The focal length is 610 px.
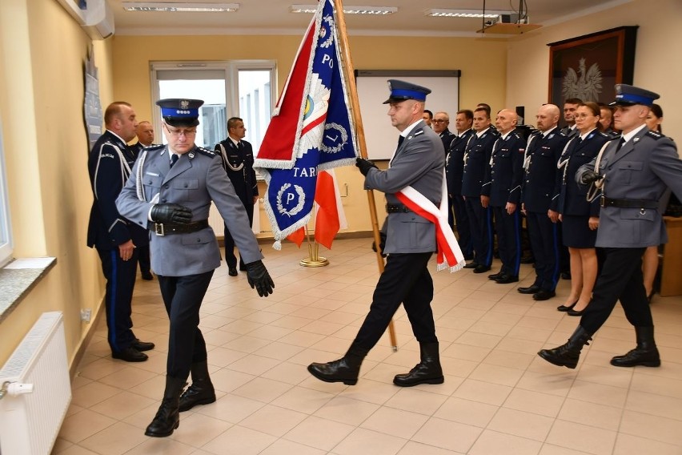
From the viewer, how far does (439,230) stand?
10.8ft

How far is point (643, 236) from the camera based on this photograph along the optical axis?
343 centimetres

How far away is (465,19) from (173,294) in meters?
6.15

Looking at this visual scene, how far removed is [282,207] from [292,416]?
1153mm

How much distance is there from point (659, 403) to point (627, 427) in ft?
1.29

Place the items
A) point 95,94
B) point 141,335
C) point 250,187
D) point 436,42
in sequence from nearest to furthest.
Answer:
1. point 141,335
2. point 95,94
3. point 250,187
4. point 436,42

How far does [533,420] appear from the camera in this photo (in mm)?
3039

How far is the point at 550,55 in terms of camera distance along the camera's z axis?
302 inches

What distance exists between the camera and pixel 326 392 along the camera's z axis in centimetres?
342

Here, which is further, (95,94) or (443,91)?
(443,91)

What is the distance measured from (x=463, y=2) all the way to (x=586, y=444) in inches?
207

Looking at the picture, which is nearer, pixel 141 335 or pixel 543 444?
pixel 543 444

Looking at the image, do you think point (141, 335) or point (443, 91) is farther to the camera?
point (443, 91)

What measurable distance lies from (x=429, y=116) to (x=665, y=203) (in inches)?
114

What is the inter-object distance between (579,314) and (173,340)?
3283 millimetres

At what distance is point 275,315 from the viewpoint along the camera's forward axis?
496 centimetres

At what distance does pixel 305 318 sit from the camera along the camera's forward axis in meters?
4.87

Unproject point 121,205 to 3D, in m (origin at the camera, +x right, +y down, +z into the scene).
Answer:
(-1.05, -0.11, 2.93)

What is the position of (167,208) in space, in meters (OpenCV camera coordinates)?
(-0.78, -0.08, 2.73)

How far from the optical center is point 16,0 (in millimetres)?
3023

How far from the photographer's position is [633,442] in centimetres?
280

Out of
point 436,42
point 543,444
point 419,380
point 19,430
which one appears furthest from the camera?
point 436,42

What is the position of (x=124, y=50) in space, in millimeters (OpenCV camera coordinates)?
(-2792, -2276, 7871)
